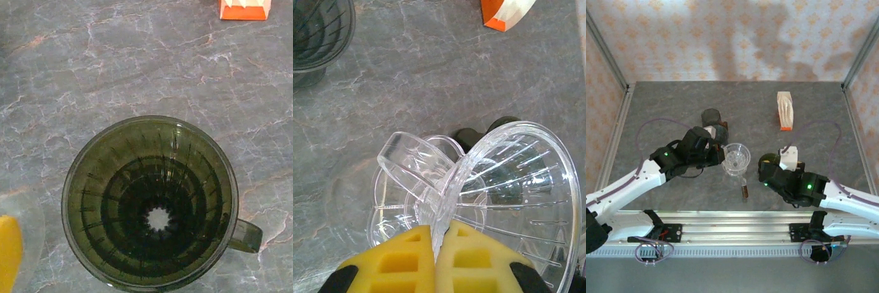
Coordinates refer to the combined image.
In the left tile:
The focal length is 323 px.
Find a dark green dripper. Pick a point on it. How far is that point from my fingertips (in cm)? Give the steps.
Where the fingertips would meet: at (170, 233), depth ≈ 9.3 cm
Dark green dripper: at (150, 202), depth ≈ 26.7 cm
Forward = object depth − fingertip depth = 26.7 − 9.3 = 17.4 cm
Right of the fingertips ≈ -1.6 cm
Down from the fingertips ≈ 3.9 cm
Straight-line distance = √(forward² + right² + down²) = √(17.4² + (-1.6)² + 3.9²) = 17.9 cm
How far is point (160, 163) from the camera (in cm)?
23.9
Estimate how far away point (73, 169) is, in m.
0.20
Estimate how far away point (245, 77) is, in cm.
33.0
